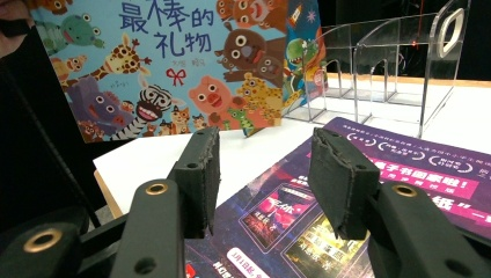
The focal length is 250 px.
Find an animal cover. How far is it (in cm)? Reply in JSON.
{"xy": [174, 64], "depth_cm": 31.3}
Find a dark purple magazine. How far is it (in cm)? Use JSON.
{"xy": [398, 153], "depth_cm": 23.3}
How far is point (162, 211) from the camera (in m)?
0.06
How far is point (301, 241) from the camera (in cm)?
17.9
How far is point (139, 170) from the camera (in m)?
0.42
